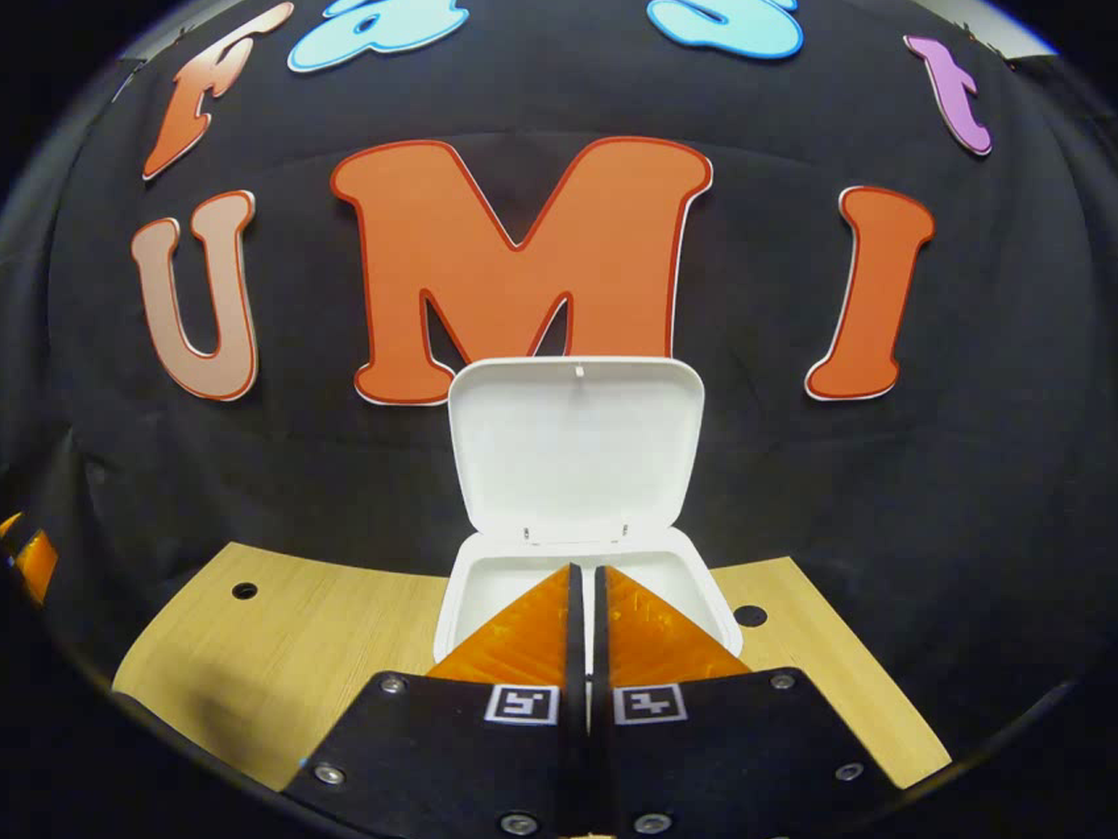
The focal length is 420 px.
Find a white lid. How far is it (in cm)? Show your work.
Position in the image: (575, 426)
Edge pixels: (454, 449), (695, 449)
Span in the image = 695 - 454 = 241 px
Actual span: about 20.5 cm
Distance = focal length * actual span / span in the image = 420 * 20.5 / 241 = 35.7 cm
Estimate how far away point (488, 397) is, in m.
0.324
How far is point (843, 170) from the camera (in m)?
0.347
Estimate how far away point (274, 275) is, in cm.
35.3
